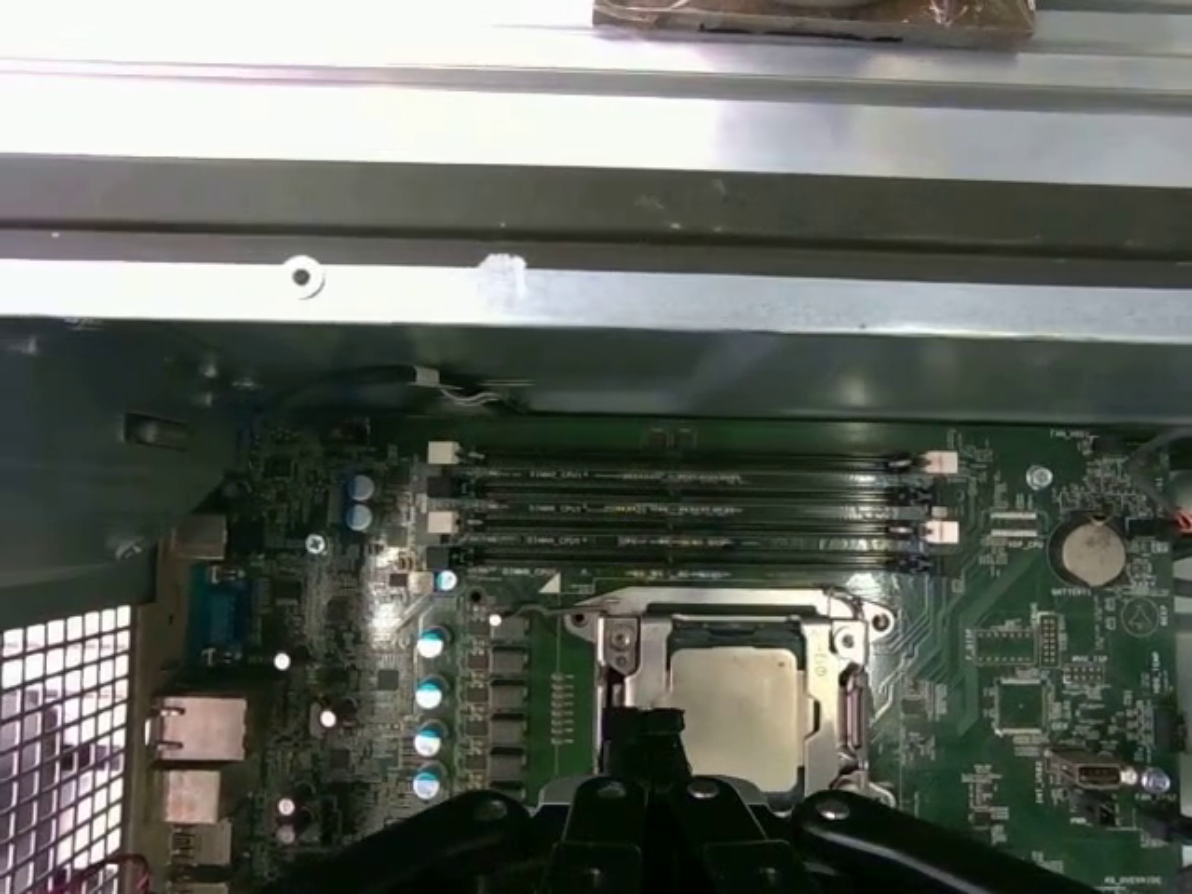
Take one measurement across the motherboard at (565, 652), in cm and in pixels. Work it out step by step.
True span ~ 30.4 cm
Endpoints: (189, 652), (1174, 654)
Span in the image = sqrt((1174 - 189)**2 + (654 - 652)**2) = 985 px
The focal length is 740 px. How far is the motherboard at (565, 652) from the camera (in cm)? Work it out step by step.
Distance = focal length * true span / span in the image = 740 * 30.4 / 985 = 22.8 cm
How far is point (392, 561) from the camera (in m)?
0.229
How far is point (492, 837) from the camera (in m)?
0.103
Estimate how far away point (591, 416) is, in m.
0.226
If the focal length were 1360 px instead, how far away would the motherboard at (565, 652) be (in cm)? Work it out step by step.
Distance = focal length * true span / span in the image = 1360 * 30.4 / 985 = 42.0 cm
